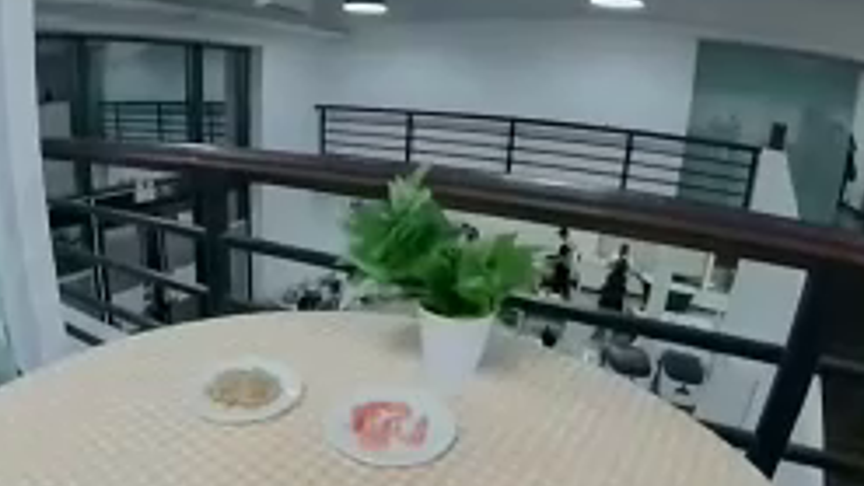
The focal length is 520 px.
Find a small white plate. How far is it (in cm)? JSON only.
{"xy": [393, 428], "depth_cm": 59.0}
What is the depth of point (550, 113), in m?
6.277
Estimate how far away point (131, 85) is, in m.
6.200
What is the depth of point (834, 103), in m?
4.571
